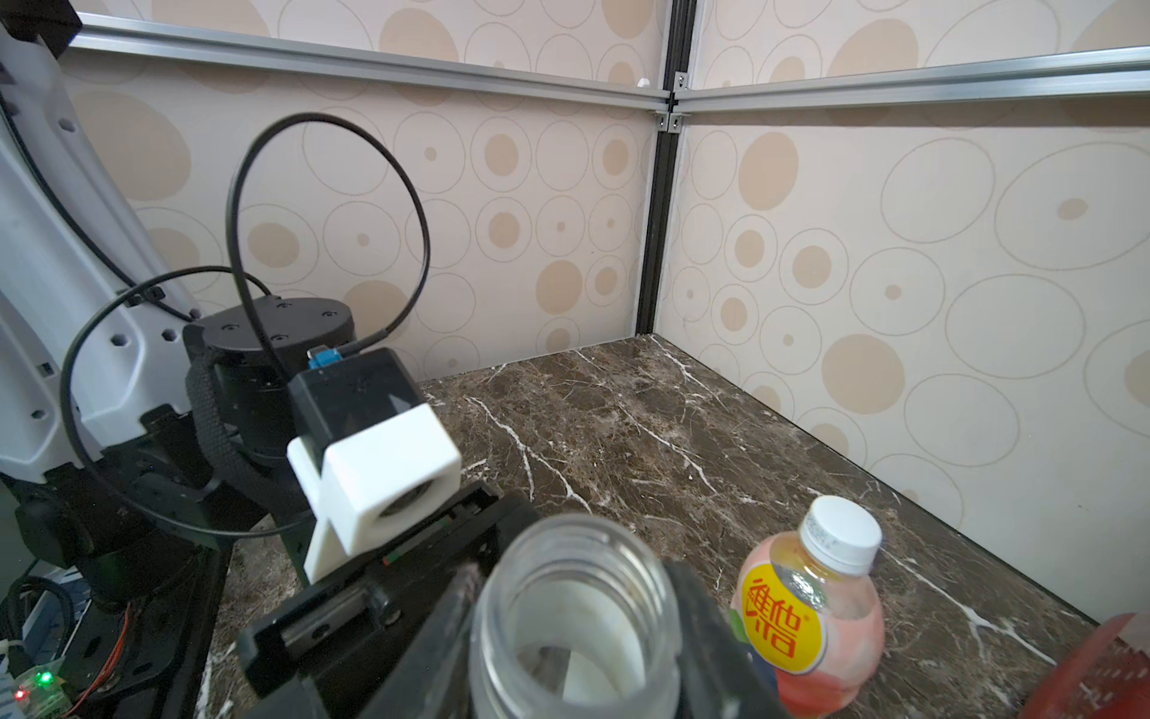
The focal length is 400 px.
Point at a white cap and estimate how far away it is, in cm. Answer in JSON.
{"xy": [840, 535], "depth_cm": 18.3}
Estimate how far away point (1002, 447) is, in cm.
44.3
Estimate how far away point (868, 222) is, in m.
0.52
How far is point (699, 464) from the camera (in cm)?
52.9
